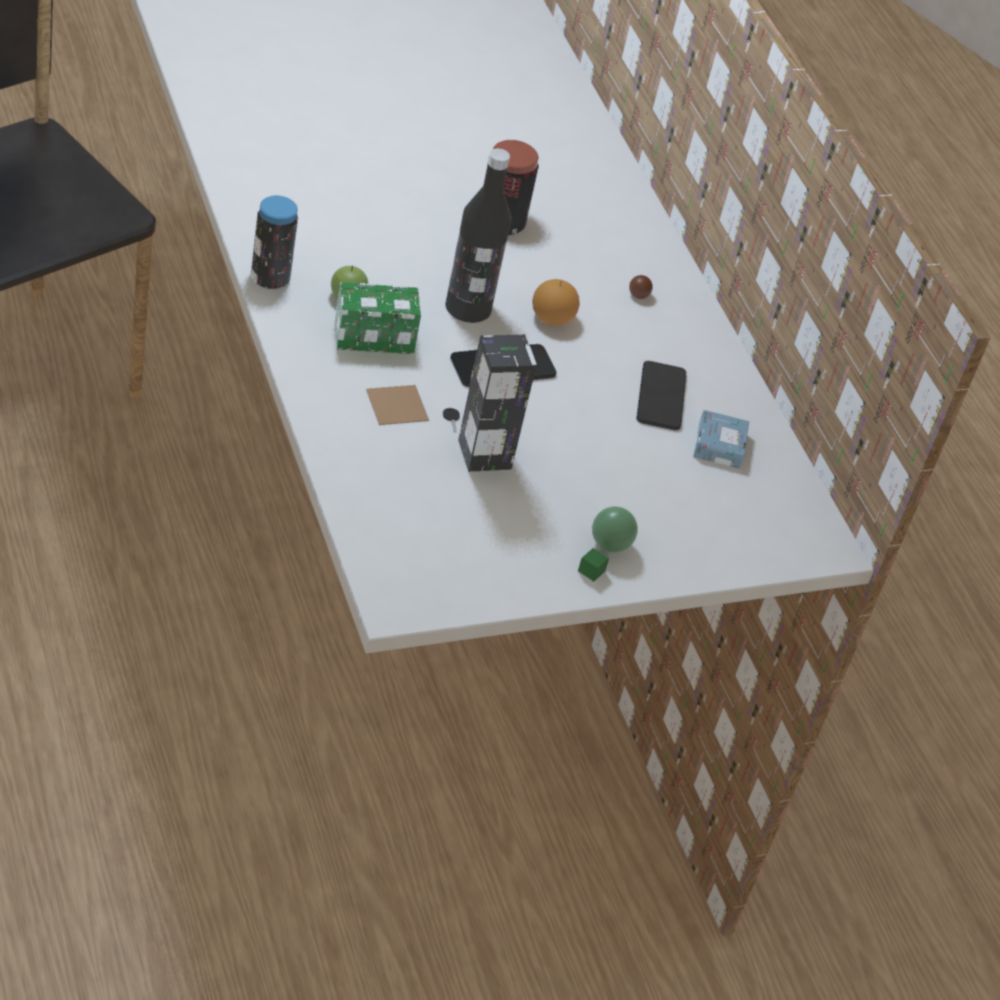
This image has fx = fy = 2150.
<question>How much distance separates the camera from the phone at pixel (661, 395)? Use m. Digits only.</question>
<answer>3.36</answer>
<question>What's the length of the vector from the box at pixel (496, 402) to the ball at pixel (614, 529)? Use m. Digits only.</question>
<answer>0.25</answer>
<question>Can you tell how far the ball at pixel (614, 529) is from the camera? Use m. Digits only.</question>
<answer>3.06</answer>
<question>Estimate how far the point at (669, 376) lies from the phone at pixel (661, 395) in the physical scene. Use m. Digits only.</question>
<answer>0.05</answer>
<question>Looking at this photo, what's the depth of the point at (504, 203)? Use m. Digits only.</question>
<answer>3.28</answer>
